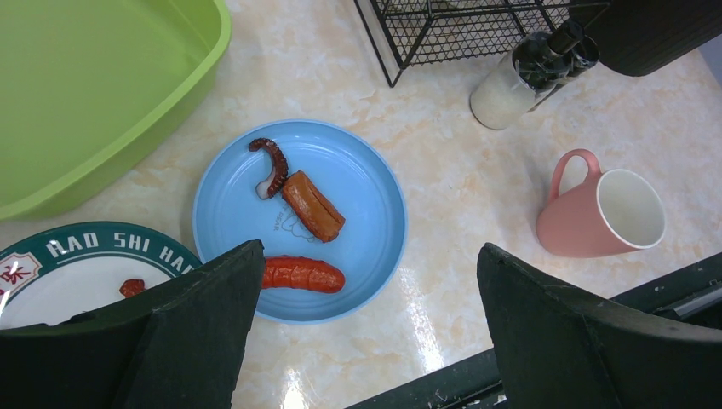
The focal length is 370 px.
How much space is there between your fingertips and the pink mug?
Approx. 11.4 in.

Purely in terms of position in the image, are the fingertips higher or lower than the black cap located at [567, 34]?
Lower.

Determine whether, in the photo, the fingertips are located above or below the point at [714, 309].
Above.

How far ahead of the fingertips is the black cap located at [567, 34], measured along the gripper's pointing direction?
Approx. 10.6 in.

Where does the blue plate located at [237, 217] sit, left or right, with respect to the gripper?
Left.

